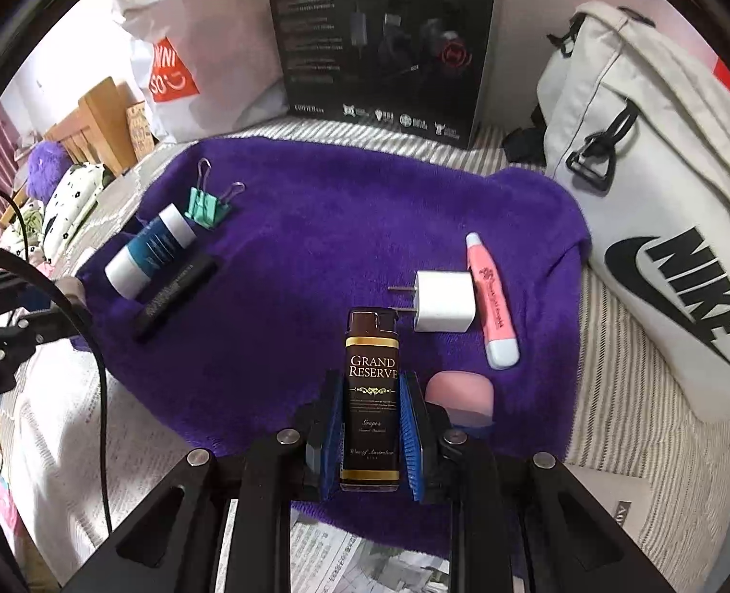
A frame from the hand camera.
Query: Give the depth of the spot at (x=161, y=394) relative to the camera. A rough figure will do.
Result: About 14 centimetres.
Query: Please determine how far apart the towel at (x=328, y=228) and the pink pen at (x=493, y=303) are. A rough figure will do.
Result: About 12 centimetres.
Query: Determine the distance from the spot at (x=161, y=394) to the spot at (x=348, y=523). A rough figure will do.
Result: About 13 centimetres.
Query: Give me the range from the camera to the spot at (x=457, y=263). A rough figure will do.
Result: About 18 centimetres.
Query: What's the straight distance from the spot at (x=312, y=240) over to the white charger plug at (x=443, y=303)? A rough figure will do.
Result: About 10 centimetres.
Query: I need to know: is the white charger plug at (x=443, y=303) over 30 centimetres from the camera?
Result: No.
